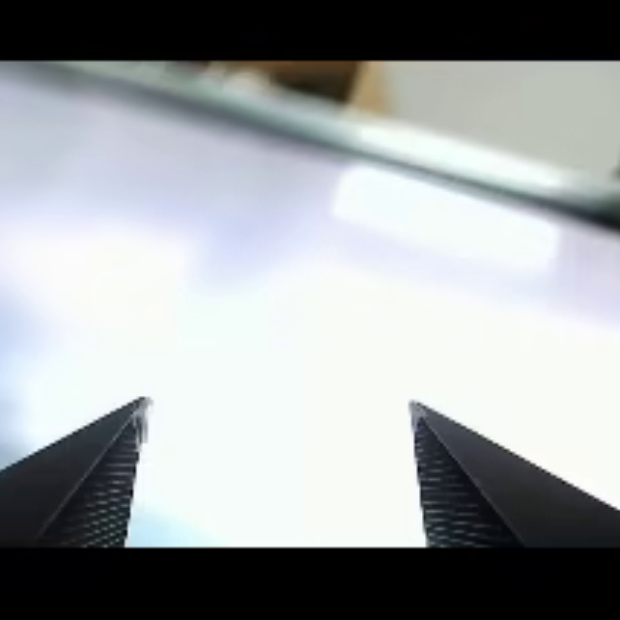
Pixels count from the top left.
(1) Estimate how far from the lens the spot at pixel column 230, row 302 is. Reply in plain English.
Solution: The estimated depth of the spot at pixel column 230, row 302 from the camera is 574 mm.
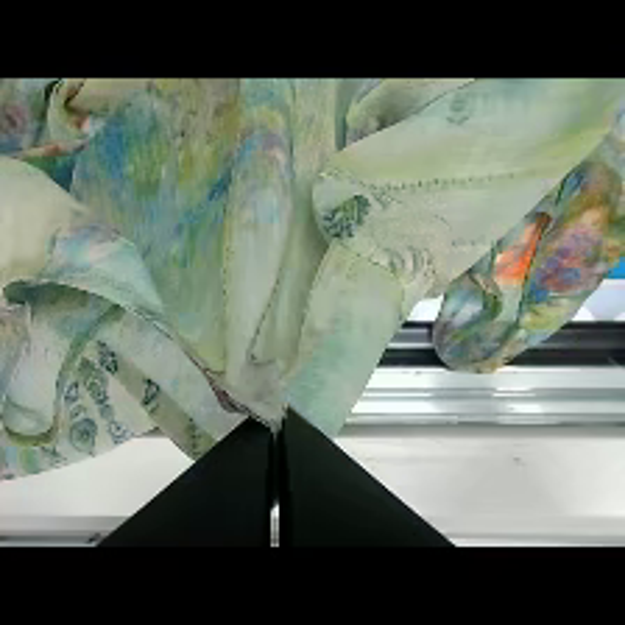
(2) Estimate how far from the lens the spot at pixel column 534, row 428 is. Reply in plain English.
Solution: The estimated depth of the spot at pixel column 534, row 428 from the camera is 396 mm.
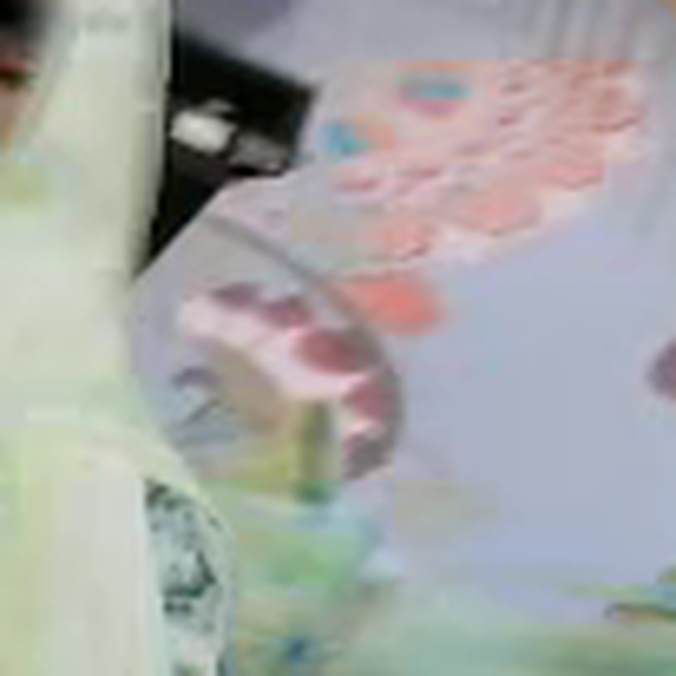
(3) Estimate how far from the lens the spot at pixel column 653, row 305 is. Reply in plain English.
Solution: The estimated depth of the spot at pixel column 653, row 305 from the camera is 603 mm.
